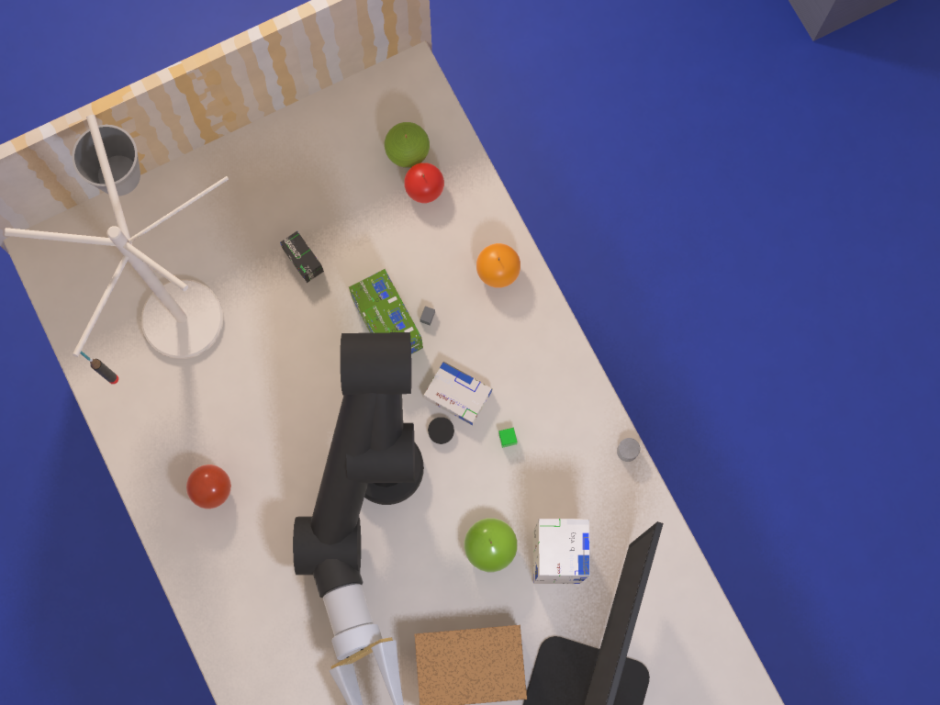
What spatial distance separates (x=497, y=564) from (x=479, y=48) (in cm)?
129.9

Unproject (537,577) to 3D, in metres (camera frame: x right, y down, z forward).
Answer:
(0.096, 0.321, 2.096)

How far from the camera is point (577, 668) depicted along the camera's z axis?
86.19 inches

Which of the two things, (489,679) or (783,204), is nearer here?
(489,679)

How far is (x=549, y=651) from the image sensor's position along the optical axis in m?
2.19

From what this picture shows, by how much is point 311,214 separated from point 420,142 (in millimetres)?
210

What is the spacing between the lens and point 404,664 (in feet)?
7.22

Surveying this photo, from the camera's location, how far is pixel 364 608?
213.4 cm

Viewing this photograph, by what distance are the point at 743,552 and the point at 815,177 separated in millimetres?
780

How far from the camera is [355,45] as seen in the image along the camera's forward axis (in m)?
2.30

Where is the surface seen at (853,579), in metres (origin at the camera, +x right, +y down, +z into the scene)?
(0.736, 0.436, 2.829)

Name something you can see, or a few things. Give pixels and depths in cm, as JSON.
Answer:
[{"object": "box", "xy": [457, 393], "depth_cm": 226.1}, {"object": "cylinder", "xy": [628, 450], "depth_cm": 224.1}]

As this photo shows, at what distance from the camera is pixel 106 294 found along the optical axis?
1.91 m

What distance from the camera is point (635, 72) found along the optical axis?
10.014 ft

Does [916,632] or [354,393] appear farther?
[916,632]

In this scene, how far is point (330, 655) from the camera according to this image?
86.71 inches

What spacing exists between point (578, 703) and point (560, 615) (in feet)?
0.43

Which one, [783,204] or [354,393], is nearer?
[354,393]
